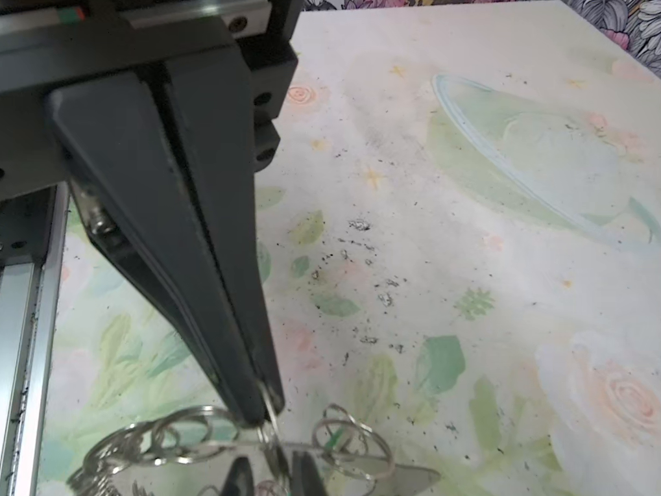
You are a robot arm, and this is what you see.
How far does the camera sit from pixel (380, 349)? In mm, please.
The depth is 322 millimetres.
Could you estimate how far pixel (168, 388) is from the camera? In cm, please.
Looks like 27.9 centimetres.
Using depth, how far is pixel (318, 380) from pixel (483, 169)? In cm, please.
I get 27.4 centimetres.
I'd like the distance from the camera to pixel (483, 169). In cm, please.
The depth is 45.9 centimetres.
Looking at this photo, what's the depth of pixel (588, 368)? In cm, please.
Somewhere near 34.5 centimetres.
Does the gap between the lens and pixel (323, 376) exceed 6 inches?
Yep.
